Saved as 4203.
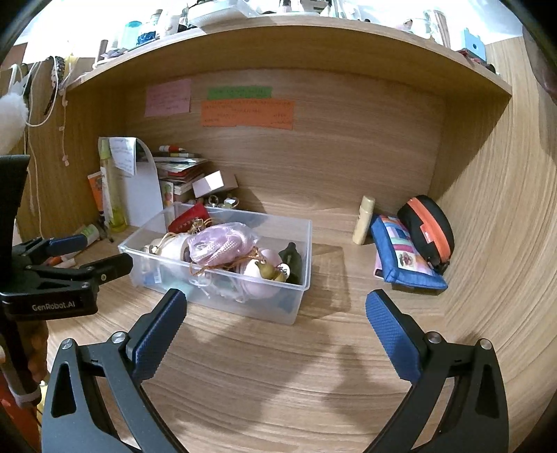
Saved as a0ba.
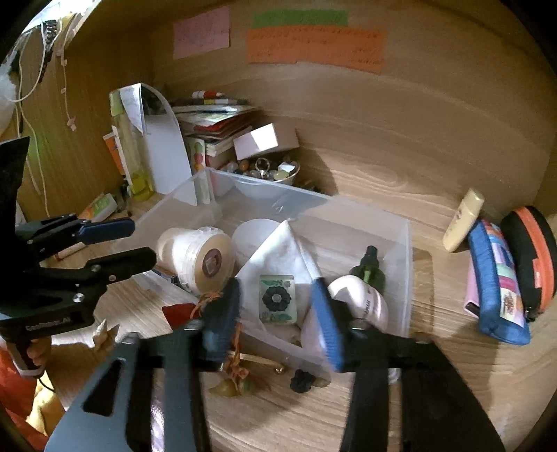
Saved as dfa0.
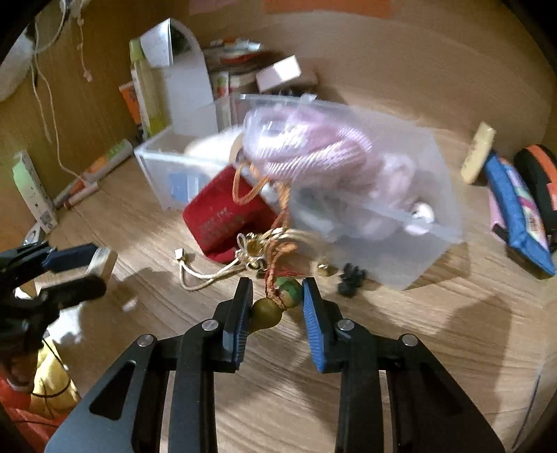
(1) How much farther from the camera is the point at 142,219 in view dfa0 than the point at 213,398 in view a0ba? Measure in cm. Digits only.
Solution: 7.1
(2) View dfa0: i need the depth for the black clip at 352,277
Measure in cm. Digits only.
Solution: 14.2
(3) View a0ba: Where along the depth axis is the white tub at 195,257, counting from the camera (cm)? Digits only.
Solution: 16.9
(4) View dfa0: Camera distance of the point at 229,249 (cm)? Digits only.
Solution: 16.1
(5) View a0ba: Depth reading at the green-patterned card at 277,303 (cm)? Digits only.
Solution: 14.0
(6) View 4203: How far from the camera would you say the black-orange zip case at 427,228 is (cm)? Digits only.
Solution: 28.0
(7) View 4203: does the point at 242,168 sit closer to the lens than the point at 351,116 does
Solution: nope
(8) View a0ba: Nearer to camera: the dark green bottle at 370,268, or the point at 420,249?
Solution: dark green bottle at 370,268
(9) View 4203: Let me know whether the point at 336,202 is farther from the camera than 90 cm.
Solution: nope
